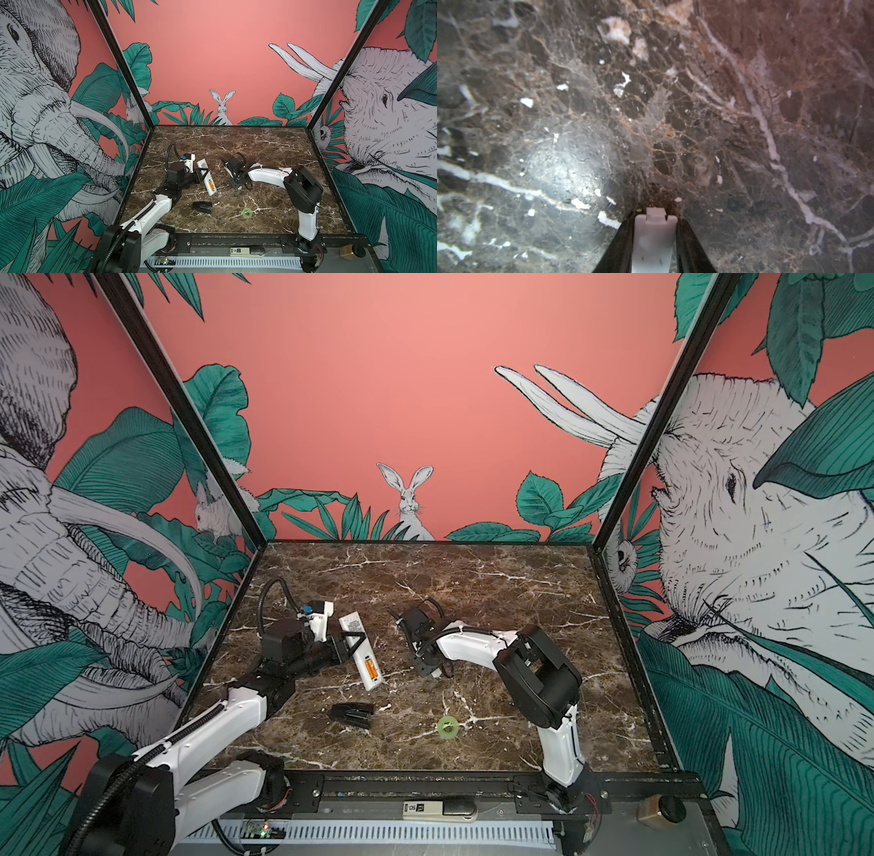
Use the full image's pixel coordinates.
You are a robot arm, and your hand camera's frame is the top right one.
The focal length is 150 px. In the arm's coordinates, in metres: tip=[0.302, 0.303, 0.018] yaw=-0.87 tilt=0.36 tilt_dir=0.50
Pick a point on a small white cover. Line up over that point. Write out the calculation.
Small white cover: pixel (655, 239)
Spot straight below the gripper: (652, 228)
Gap right in the picture ≈ 0.002 m
Gap up in the picture ≈ -0.003 m
Picture right, in the arm's axes = (cos(yaw), sin(yaw)) = (cos(-0.87), sin(-0.87)) = (0.645, -0.764)
Picture up, in the arm's axes = (-sin(yaw), cos(yaw)) = (0.764, 0.645)
Move = gap right · picture right + gap up · picture up = 0.002 · (0.645, -0.764) + (-0.003) · (0.764, 0.645) = (-0.001, -0.003) m
New position = tip + move = (0.302, 0.303) + (-0.001, -0.003) = (0.301, 0.300) m
Length of the move = √((-0.001)² + (-0.003)²) = 0.003 m
Lined up already (within 0.02 m)? 0.003 < 0.02, so yes
